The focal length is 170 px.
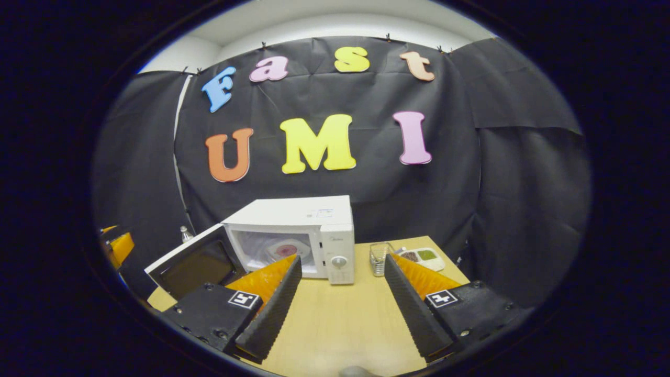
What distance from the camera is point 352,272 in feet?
1.47

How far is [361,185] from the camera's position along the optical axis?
0.82 m

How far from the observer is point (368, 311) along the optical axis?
34.8 centimetres

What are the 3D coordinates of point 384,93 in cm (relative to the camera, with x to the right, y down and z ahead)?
(24.8, -59.9, 72.2)

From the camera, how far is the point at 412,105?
0.72 meters

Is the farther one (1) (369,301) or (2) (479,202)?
(2) (479,202)

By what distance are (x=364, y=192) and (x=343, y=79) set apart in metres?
0.70

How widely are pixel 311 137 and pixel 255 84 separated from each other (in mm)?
523

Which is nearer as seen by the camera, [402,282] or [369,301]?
[402,282]

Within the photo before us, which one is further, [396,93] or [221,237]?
[396,93]

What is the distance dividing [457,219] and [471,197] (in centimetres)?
18.6

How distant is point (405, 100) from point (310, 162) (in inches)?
25.49

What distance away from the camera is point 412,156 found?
78.0 centimetres

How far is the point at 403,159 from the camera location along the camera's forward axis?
788 millimetres

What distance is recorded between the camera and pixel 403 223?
0.86 meters

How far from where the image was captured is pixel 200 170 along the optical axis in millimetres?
676

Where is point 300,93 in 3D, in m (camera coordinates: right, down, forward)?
(-0.195, -0.585, 0.708)
